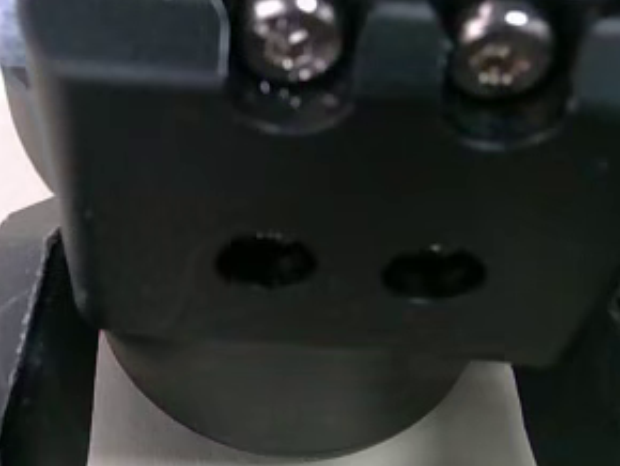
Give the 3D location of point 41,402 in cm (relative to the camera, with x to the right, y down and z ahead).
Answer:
(-2.1, 1.3, 6.6)

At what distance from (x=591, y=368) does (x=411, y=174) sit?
0.104 ft

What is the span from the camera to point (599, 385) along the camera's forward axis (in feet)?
0.242

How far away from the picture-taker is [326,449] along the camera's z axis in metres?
0.094

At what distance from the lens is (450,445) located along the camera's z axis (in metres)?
0.098

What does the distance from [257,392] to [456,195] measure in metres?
0.033

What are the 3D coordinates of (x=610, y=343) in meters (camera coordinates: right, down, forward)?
(0.024, 0.009, 0.072)

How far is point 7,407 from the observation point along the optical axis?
0.060 m

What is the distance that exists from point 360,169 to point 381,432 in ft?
0.161

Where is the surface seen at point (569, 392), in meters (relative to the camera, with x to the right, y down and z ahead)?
(0.023, 0.014, 0.078)

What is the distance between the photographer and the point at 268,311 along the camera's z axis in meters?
0.062

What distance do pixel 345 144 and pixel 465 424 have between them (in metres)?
0.058

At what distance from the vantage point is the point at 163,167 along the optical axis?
0.052 metres

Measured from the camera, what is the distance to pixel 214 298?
0.061 meters

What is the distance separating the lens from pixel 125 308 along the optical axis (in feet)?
0.203

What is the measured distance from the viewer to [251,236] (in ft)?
0.187

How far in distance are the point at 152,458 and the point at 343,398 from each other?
2.6 cm
